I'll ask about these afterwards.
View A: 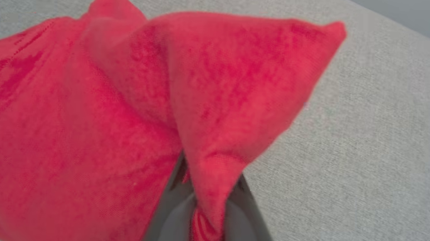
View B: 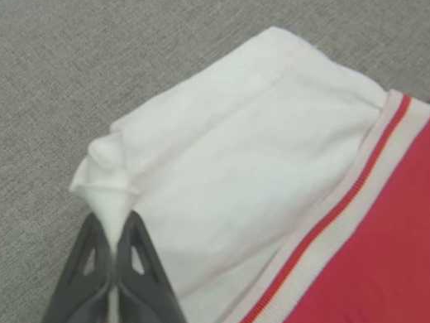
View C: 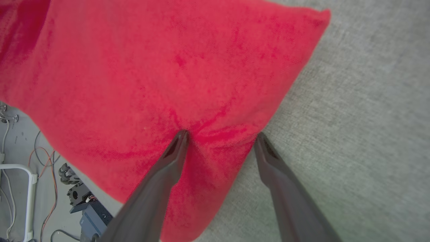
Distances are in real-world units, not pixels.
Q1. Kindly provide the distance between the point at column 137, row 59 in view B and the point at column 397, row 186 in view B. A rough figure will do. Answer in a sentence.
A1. They're about 5 inches apart.

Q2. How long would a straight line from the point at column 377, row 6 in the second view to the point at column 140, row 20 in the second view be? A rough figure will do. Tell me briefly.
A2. About 4 inches apart.

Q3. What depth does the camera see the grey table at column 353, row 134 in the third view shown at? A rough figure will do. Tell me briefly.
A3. Approximately 3 inches.

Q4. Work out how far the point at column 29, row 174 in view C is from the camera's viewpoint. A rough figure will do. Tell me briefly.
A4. 40 inches, roughly.

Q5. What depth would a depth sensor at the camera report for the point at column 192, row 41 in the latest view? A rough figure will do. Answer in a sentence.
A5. It's roughly 4 inches from the lens.

